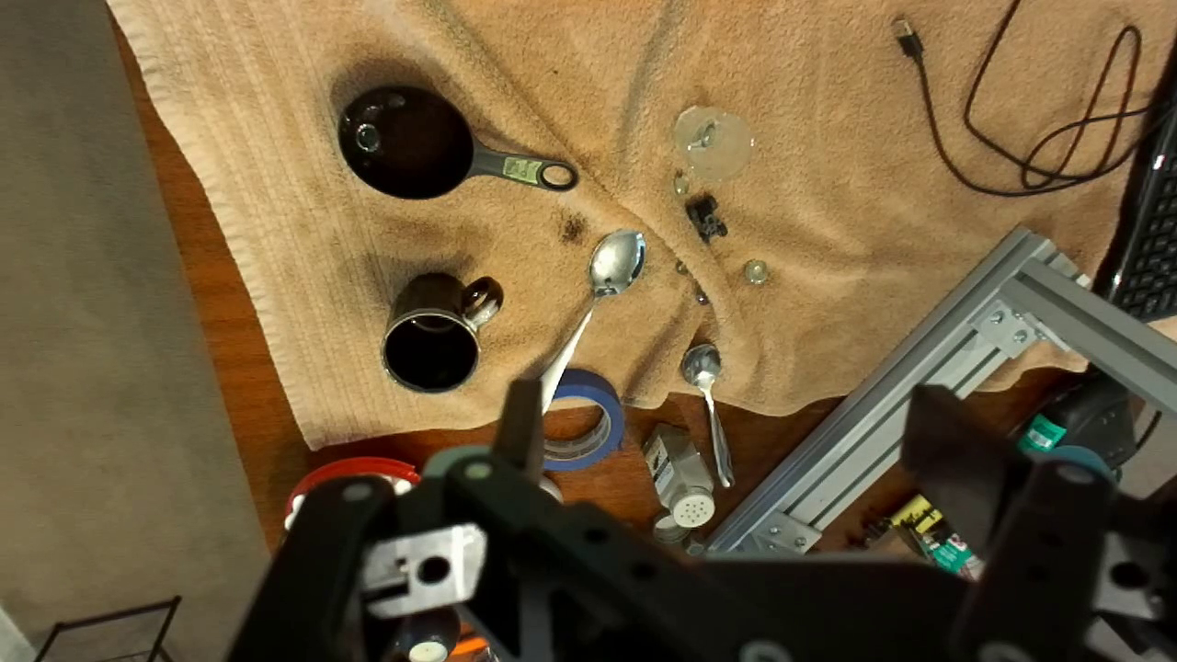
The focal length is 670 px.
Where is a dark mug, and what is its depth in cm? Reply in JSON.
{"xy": [443, 311], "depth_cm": 49.2}
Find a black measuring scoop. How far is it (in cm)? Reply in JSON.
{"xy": [415, 153], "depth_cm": 50.8}
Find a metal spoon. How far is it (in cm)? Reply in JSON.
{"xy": [701, 361], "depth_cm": 63.1}
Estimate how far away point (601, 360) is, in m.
0.63
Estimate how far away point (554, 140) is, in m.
0.51
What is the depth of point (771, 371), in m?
0.67
